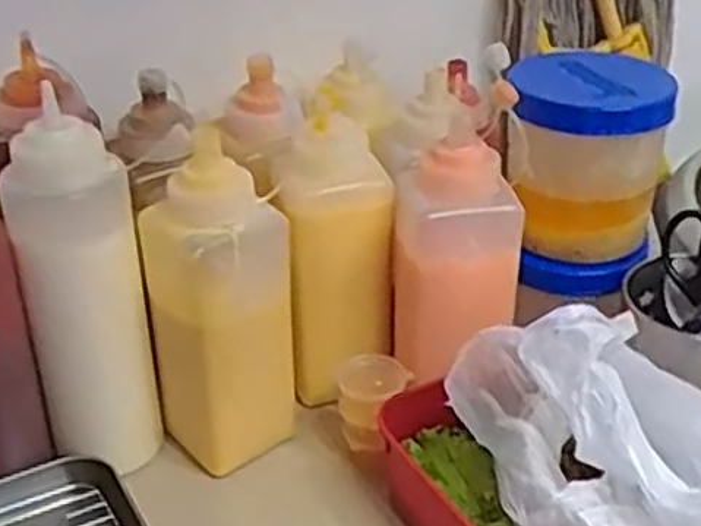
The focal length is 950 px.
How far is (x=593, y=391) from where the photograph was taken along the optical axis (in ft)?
1.735

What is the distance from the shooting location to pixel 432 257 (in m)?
0.659

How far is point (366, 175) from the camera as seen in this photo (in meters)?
0.662

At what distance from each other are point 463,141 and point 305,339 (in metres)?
0.188

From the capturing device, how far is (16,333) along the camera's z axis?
0.615 metres

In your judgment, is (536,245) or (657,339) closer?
(657,339)

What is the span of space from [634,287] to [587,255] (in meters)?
0.050

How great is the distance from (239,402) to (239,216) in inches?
5.73

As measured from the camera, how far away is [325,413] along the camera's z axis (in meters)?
0.748

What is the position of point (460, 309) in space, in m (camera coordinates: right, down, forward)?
(0.080, 0.034, 0.689)

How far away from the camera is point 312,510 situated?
26.17 inches

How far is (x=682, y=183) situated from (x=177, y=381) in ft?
1.486

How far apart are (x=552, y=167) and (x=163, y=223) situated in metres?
0.267

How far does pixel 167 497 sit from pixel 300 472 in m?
0.099

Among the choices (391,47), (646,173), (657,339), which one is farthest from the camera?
(391,47)

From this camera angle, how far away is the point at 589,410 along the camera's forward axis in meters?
0.532

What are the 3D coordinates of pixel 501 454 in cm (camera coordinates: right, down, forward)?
(9.1, 11.6, 56.9)

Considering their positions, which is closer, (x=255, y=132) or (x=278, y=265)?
(x=278, y=265)

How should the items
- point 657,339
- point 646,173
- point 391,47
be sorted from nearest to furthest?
point 657,339 < point 646,173 < point 391,47

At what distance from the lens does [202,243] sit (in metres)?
0.601

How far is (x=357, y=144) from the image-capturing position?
0.669 metres

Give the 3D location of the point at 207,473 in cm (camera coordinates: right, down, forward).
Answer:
(-10.5, 15.4, 69.9)
